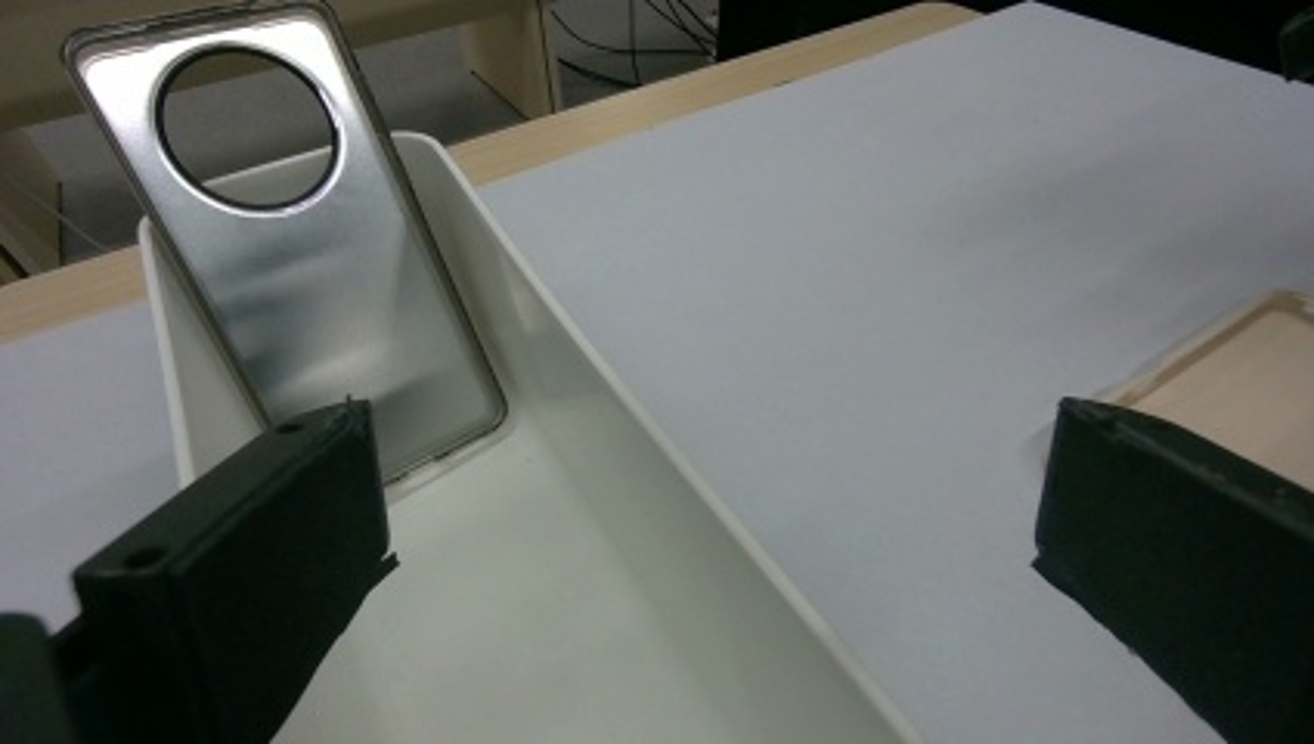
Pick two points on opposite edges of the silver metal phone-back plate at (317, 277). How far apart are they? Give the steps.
Actual size ≈ 7.7 cm
Opposite edges: (187, 280), (400, 173)
Apparent size = sqrt((400 - 187)^2 + (280 - 173)^2) = 238 px
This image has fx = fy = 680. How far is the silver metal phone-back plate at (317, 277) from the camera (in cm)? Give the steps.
Distance from the camera = focal length * actual size / apparent size = 680 * 7.7 / 238 = 22.0 cm
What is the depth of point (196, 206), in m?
0.21
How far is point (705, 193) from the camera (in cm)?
38.9
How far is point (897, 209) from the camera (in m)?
0.38
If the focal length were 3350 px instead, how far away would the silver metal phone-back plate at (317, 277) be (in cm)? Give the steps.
Distance from the camera = focal length * actual size / apparent size = 3350 * 7.7 / 238 = 108.4 cm
